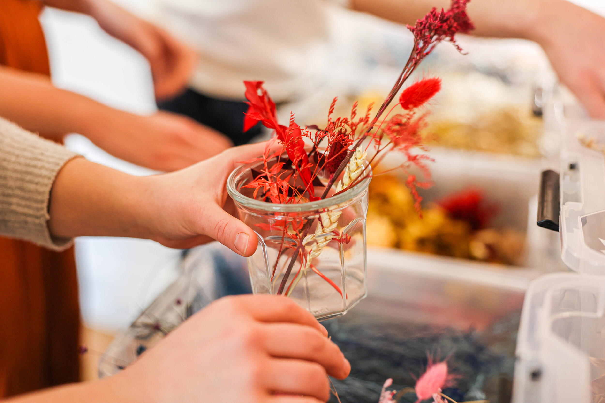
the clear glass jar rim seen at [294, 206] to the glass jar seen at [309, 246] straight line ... 0.037 m
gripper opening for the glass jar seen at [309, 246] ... 0.101 m
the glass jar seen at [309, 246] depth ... 0.336 m
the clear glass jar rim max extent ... 0.079 m
